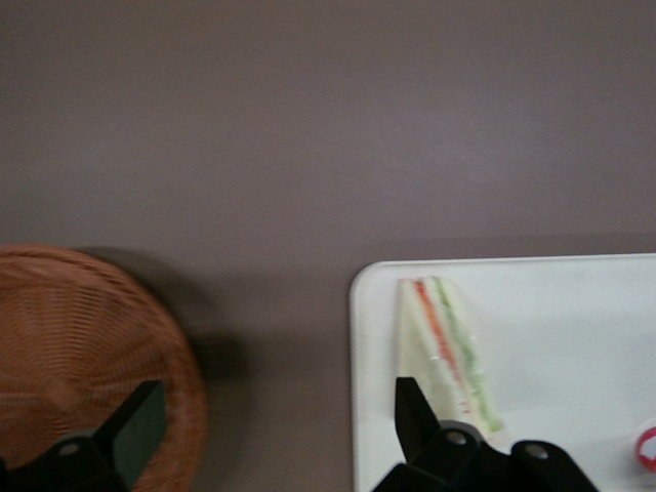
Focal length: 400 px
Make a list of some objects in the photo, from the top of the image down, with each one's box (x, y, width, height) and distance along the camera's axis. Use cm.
1. brown wicker basket: [0, 245, 207, 247], 37.5 cm
2. white tray: [351, 254, 305, 238], 39.7 cm
3. wrapped sandwich: [398, 277, 104, 163], 39.2 cm

